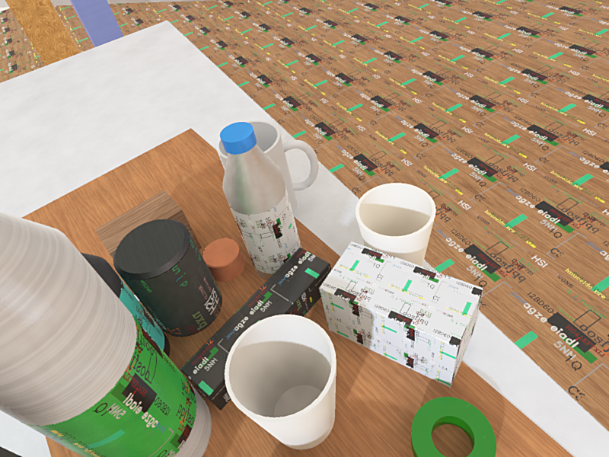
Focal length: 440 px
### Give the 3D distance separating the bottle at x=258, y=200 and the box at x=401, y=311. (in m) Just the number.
0.160

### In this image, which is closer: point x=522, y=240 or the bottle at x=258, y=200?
bottle at x=258, y=200

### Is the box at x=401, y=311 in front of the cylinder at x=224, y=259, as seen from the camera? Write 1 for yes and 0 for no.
1

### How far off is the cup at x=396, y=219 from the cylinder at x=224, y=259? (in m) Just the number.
0.194

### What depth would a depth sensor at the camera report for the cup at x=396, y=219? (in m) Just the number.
0.461

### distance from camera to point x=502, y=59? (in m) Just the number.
1.909

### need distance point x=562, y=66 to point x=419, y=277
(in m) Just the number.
1.851

